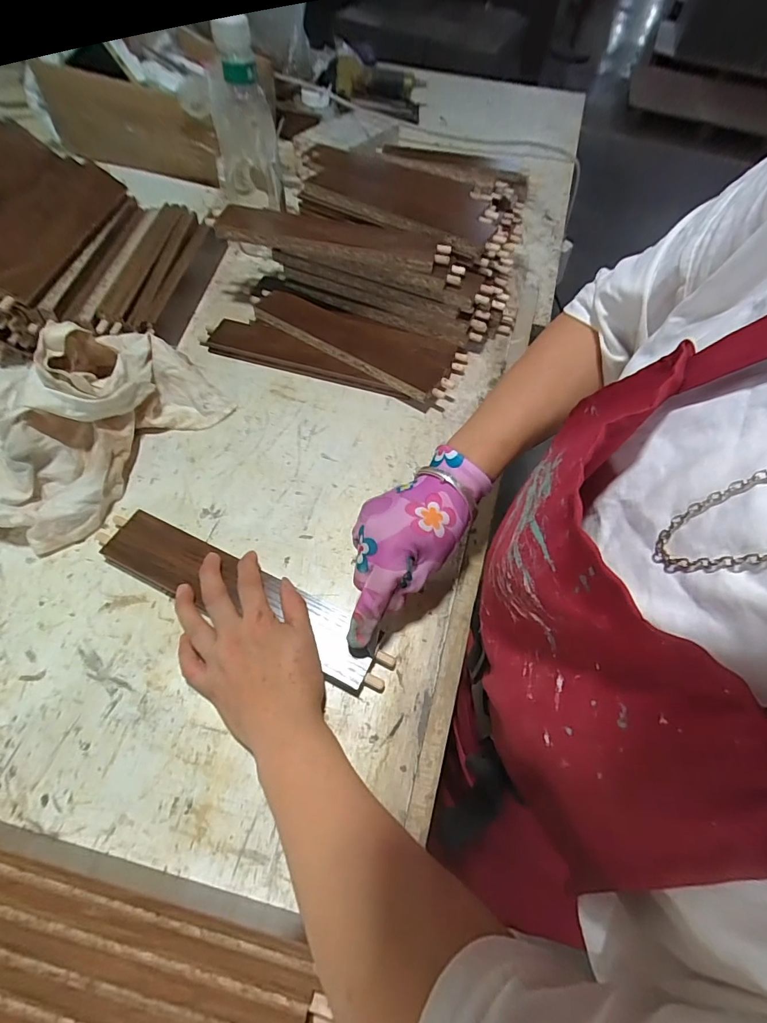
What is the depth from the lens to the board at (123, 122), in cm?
68.4
